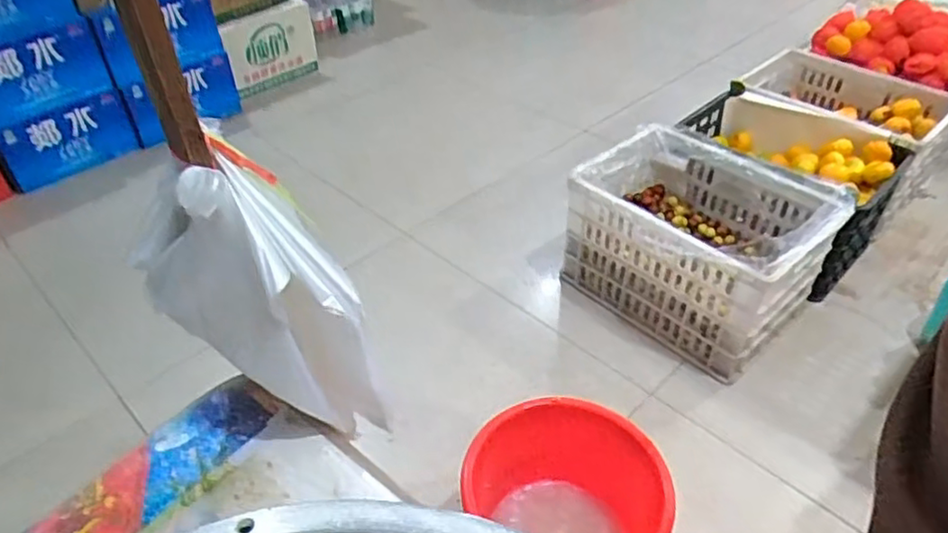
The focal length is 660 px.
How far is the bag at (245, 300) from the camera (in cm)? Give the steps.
Edges: (140, 239), (390, 428)
Actual size ≈ 31.6 cm
Size in the image = √((390 - 140)² + (428 - 239)²) = 313 px
Distance from the camera = focal length × actual size / size in the image = 660 × 31.6 / 313 = 66.6 cm
